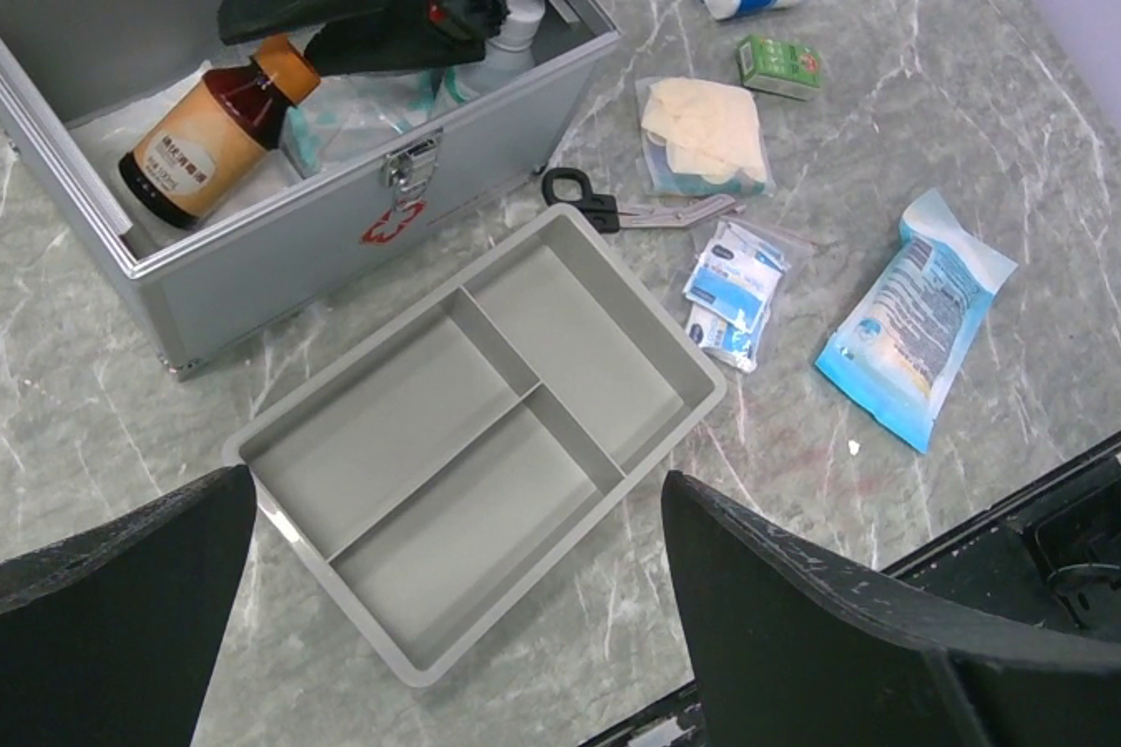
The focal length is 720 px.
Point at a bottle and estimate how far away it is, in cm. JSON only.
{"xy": [220, 131], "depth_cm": 32.1}
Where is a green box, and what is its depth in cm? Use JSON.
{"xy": [783, 70], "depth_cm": 50.9}
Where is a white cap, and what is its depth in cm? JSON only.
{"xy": [523, 37], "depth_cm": 35.5}
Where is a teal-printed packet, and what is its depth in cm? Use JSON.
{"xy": [894, 352], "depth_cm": 47.0}
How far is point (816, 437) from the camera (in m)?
0.448
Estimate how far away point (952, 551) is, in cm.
44.9
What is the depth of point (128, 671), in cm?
9.8
